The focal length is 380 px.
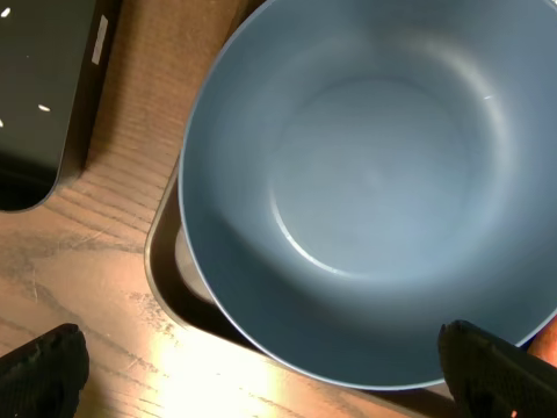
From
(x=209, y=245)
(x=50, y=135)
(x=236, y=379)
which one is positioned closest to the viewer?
(x=209, y=245)

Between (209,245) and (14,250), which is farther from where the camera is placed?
(14,250)

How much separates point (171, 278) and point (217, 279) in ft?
0.17

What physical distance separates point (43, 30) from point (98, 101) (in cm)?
4.7

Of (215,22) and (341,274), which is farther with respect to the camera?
(341,274)

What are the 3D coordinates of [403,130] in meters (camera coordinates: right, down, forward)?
(0.069, -0.044, 0.213)

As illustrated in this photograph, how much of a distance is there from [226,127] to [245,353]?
0.14 m

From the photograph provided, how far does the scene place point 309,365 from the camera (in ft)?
0.61

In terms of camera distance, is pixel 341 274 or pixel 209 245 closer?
pixel 209 245

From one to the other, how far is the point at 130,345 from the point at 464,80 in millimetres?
247

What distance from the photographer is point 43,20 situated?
0.20 meters

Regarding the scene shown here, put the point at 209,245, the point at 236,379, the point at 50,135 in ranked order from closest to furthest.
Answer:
the point at 209,245, the point at 50,135, the point at 236,379

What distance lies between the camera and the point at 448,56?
0.20 meters

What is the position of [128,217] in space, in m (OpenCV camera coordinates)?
(-0.089, 0.005, 0.218)

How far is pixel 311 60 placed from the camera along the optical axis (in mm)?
194

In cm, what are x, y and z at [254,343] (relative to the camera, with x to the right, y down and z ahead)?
(-1.1, 6.4, 17.8)

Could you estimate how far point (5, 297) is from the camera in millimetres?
222

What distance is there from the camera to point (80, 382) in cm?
9.6

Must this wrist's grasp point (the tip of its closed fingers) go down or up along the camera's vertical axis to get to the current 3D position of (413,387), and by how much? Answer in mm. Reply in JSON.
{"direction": "down", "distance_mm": 53}

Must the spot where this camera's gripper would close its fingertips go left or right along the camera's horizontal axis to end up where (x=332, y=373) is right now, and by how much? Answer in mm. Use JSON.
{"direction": "right", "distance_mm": 32}

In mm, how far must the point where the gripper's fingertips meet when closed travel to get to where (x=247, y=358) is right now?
157

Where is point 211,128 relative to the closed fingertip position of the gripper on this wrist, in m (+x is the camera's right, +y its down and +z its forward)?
(-0.026, -0.072, 0.080)

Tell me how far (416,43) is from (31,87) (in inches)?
8.18

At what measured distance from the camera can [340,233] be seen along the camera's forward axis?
22.2cm

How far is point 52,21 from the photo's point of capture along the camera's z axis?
195 mm

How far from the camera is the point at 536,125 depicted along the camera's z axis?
0.20 meters

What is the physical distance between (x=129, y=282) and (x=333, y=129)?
0.15 m
